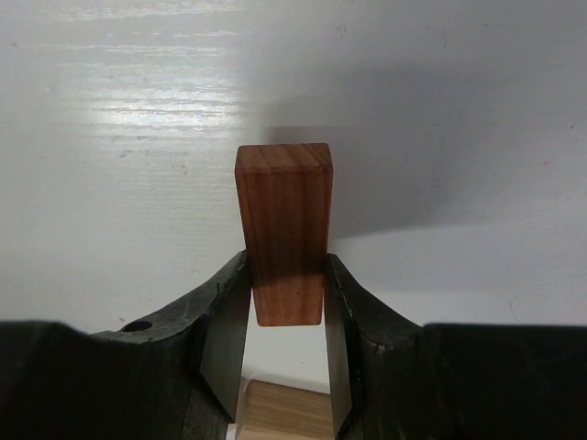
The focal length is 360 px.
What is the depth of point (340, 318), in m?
0.085
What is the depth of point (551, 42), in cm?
11.0
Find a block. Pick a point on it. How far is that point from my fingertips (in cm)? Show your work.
Where the fingertips would meet: at (288, 262), depth ≈ 14.9 cm
Block: at (284, 181), depth ≈ 10.7 cm
Forward = object depth − fingertip depth = 10.7 − 14.9 = -4.2 cm
Right of the fingertips ≈ 0.1 cm
Down from the fingertips ≈ -2.9 cm
Distance = √(forward² + right² + down²) = √((-4.2)² + 0.1² + (-2.9)²) = 5.1 cm
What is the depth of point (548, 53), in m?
0.112
